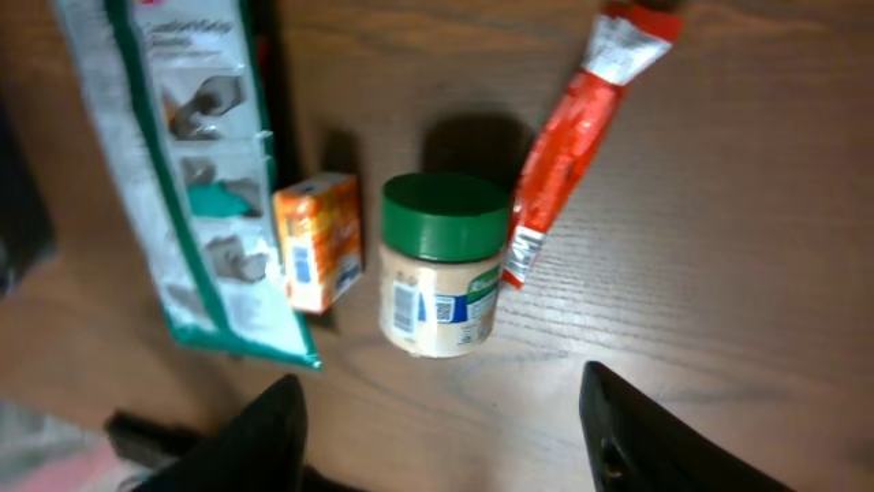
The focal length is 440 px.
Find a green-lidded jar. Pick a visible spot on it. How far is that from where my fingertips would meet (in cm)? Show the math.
Where the fingertips would meet: pixel (431, 406), depth ≈ 9.5 cm
Green-lidded jar: pixel (440, 264), depth ≈ 20.8 cm
Ahead = object depth - fingertip depth = 20.8 - 9.5 = 11.3 cm
Right of the fingertips ≈ 0.4 cm
Down from the fingertips ≈ -2.5 cm
Straight-line distance = sqrt(ahead^2 + right^2 + down^2) = sqrt(11.3^2 + 0.4^2 + (-2.5)^2) = 11.6 cm
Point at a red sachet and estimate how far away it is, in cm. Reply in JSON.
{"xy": [574, 137], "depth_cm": 20.9}
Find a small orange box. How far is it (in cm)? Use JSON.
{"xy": [317, 238], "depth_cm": 25.0}
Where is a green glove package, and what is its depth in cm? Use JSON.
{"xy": [185, 179], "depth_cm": 26.9}
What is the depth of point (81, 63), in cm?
27.0
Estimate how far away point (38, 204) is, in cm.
41.6
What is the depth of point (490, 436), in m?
0.33
